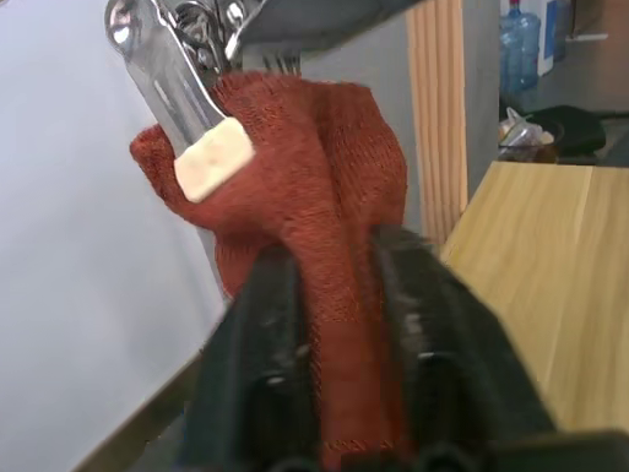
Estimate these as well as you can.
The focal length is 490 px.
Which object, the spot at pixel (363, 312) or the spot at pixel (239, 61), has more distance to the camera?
The spot at pixel (239, 61) is further away.
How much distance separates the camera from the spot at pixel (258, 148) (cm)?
Depth: 9.7 cm.
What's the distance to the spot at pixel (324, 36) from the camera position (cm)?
About 11.7 cm.
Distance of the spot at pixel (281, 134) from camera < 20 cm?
Yes.
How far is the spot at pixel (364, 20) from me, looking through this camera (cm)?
Close to 11.8 cm.
